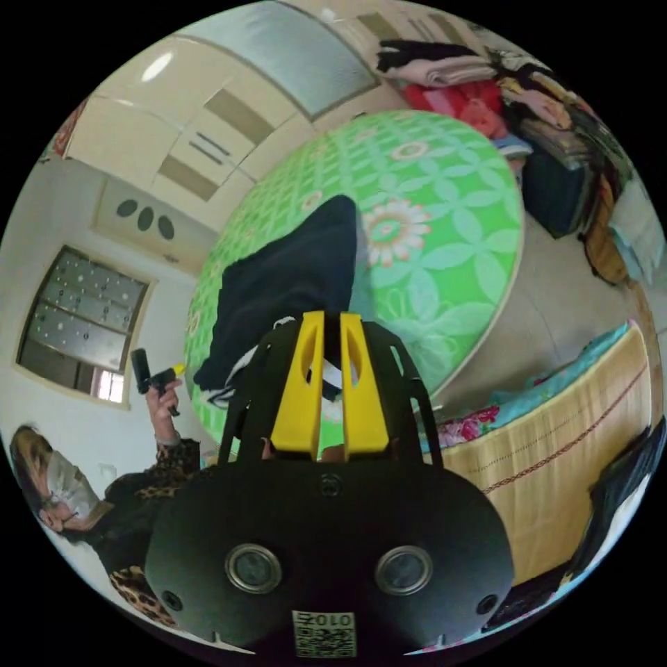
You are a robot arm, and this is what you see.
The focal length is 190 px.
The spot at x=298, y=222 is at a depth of 0.379 meters.
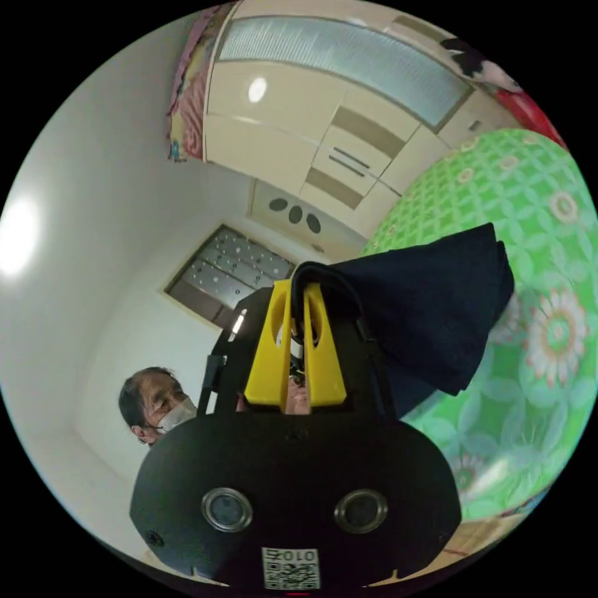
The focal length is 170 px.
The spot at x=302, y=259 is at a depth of 2.919 meters.
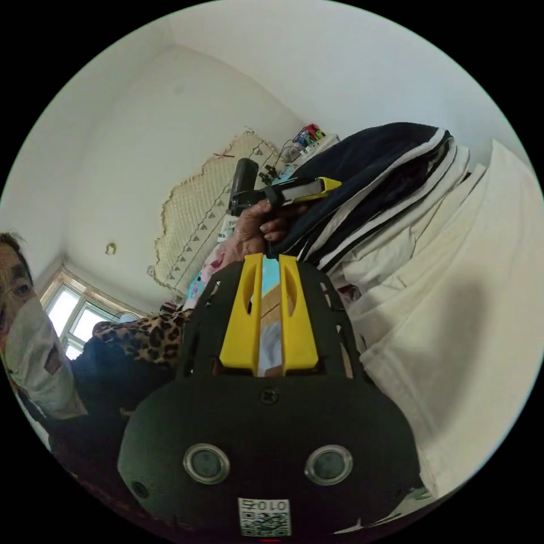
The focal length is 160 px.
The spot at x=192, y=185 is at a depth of 1.503 meters.
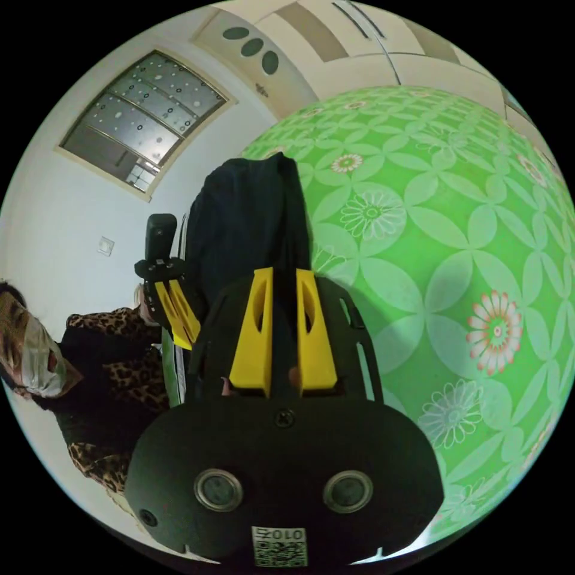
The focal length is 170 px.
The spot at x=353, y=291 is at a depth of 0.155 meters.
